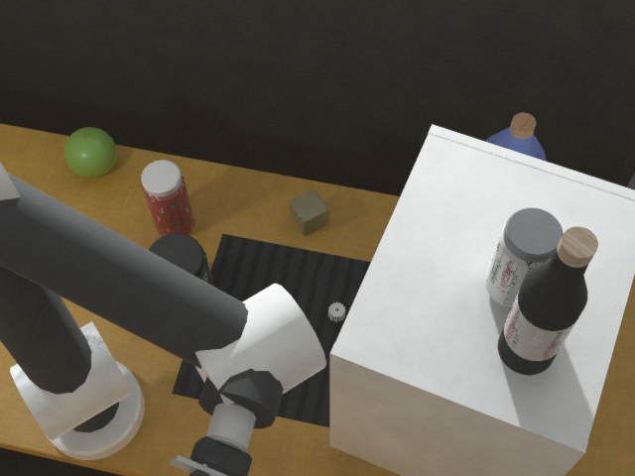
Between the bottle at [548, 304] and the jar at [521, 251], the distance is 0.08 meters.
The block at [310, 212] appears at a camera distance of 1.37 meters.
From the lens, the gear at [336, 311] is about 1.31 meters away.
Comparing how far the spot at pixel [136, 429] and the jar at [521, 251] are from the camera, the farther is the spot at pixel [136, 429].
Along the viewing axis, the spot at pixel [308, 389] lies beyond the bottle at [548, 304] by 0.48 meters.
From the viewpoint of this photo, the spot at pixel [65, 286] is 0.86 meters away.
